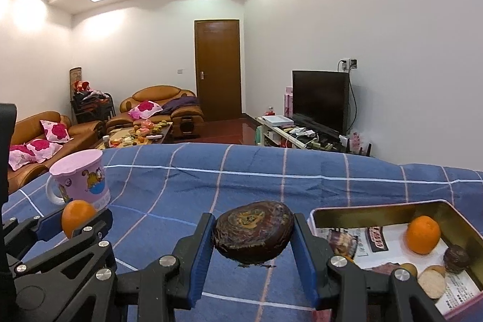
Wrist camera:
In the real world, how wide is the dark round fruit located at (251,234)? Answer in inches. Reply in plain English.
Approximately 1.5 inches.

In this picture, how far from the camera is the dark round fruit located at (251,234)? Answer in inches. Reply in plain English.
Roughly 3.8 inches from the viewpoint.

